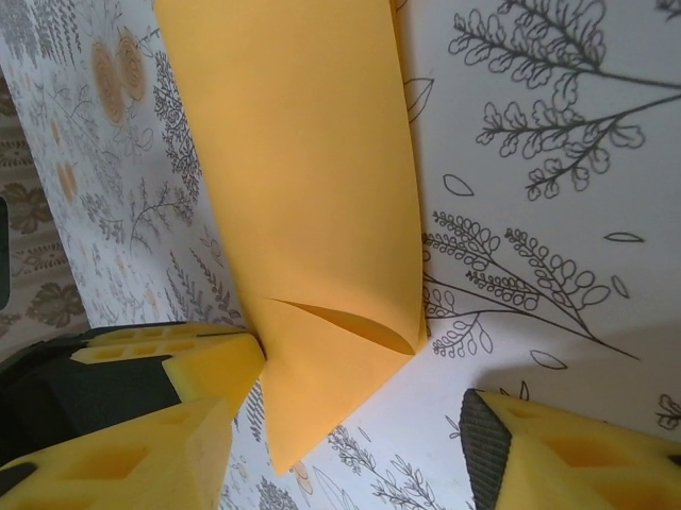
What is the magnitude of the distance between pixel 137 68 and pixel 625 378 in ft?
0.661

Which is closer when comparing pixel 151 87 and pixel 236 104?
pixel 236 104

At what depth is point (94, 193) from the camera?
0.304 m

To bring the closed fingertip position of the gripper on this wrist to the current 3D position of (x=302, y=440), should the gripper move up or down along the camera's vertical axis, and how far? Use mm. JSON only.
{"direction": "down", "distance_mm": 35}

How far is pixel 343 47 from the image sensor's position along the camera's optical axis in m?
0.088

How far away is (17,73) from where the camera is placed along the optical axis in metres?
0.389

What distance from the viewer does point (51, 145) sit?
0.373 m

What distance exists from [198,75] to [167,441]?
0.354 ft

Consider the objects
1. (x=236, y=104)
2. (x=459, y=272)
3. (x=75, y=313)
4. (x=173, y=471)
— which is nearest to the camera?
(x=173, y=471)

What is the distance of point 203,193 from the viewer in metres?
0.165

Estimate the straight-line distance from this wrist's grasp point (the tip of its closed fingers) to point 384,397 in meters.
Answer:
0.027

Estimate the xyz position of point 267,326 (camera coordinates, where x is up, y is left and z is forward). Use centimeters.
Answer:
(-2.6, 2.7, 15.0)

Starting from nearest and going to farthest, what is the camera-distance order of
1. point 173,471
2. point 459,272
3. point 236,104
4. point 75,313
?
1. point 173,471
2. point 459,272
3. point 236,104
4. point 75,313

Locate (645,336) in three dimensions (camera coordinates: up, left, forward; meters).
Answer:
(-0.013, -0.047, 0.064)

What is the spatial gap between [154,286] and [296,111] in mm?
195

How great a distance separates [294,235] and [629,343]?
83 mm

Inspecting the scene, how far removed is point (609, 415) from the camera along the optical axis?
0.236ft

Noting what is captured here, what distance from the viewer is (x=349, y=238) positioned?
0.343 feet

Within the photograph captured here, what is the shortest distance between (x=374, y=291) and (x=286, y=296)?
1.58 inches

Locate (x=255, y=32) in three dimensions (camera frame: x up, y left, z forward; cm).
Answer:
(5.6, 2.2, 10.4)

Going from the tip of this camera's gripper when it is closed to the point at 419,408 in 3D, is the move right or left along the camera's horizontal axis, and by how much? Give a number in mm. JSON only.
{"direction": "right", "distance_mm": 19}

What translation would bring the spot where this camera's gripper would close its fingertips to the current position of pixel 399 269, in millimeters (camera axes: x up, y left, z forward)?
(32, -12, 4)

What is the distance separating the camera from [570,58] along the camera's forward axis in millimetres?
60

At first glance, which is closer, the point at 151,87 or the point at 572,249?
the point at 572,249

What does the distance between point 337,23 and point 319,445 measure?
0.459 feet

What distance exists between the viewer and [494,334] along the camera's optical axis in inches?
3.33

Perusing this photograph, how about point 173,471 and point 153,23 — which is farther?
point 153,23
